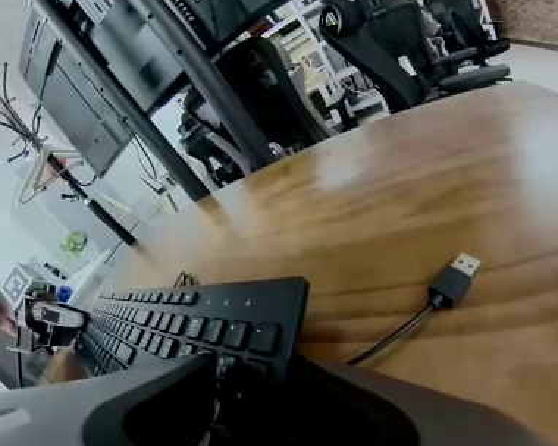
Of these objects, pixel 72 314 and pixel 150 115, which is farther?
pixel 150 115

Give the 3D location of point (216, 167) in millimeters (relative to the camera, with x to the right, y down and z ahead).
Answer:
(-725, -663, 2551)

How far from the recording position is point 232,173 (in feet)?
8.286

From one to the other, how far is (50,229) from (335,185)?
168.1 cm

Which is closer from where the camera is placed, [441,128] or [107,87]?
[441,128]

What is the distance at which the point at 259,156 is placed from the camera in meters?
0.437

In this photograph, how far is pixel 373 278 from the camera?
0.130 m

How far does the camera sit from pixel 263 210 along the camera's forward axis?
11.36 inches

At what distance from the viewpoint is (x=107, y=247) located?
1224 mm

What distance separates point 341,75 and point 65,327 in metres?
3.150

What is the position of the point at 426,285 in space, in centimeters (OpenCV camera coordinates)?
(8.2, 3.2, 10.8)

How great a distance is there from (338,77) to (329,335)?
296.8 centimetres

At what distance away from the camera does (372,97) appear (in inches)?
96.55

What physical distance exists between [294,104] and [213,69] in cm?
57.6

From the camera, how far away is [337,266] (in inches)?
6.02

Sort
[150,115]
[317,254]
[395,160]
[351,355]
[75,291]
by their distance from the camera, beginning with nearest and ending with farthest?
[351,355] < [317,254] < [395,160] < [150,115] < [75,291]

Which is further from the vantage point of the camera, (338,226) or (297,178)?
(297,178)

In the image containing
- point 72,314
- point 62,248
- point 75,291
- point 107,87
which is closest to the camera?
point 72,314

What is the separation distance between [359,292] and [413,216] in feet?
0.234

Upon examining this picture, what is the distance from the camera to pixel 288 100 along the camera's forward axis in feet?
2.809

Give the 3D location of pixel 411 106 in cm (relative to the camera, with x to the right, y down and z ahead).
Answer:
(51.4, -46.1, 77.3)

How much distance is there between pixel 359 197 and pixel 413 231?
0.069m

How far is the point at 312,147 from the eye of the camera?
37.6cm
